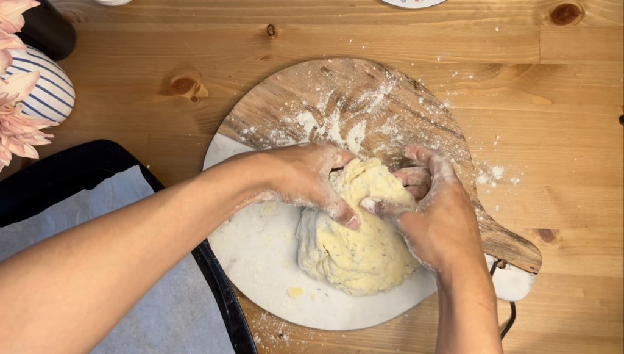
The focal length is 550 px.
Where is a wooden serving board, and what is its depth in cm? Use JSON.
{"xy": [367, 128], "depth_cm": 62.6}
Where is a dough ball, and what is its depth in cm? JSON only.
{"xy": [359, 247], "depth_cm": 58.3}
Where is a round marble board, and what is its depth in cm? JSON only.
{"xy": [368, 133], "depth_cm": 62.5}
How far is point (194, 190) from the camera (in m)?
0.516
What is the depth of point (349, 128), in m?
0.628
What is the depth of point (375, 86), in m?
0.631
